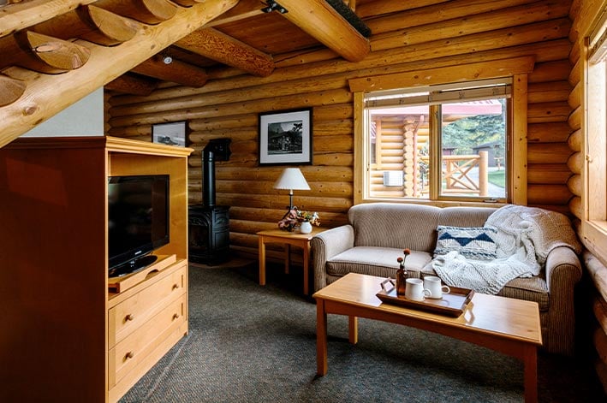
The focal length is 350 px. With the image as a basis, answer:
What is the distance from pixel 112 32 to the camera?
1.55m

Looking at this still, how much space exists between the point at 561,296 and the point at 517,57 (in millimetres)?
2201

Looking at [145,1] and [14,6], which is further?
[145,1]

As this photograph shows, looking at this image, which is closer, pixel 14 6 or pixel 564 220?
pixel 14 6

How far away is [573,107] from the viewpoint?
9.70 ft

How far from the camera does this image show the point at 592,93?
2.44m

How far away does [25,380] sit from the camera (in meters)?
1.84

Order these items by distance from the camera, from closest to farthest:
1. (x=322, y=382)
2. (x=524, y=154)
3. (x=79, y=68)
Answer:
1. (x=79, y=68)
2. (x=322, y=382)
3. (x=524, y=154)

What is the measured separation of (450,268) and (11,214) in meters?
2.83

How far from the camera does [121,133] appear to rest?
20.4 feet

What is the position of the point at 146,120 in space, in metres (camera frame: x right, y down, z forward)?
(-2.65, -1.38, 5.96)

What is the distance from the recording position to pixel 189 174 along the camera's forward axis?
18.5 feet

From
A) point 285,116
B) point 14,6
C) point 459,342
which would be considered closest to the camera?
point 14,6

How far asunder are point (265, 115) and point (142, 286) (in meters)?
3.17

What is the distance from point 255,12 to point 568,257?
2.96 metres

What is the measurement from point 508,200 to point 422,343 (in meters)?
1.78

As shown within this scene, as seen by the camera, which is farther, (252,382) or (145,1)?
(252,382)

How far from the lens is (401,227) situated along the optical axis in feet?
11.8

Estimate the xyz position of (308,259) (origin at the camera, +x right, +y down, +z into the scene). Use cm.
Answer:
(5, 59, 357)

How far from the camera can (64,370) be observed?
1791 mm

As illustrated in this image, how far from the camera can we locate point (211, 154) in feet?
16.0

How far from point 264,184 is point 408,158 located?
1.94 metres

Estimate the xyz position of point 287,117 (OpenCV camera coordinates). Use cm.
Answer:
(-21, -109, 457)
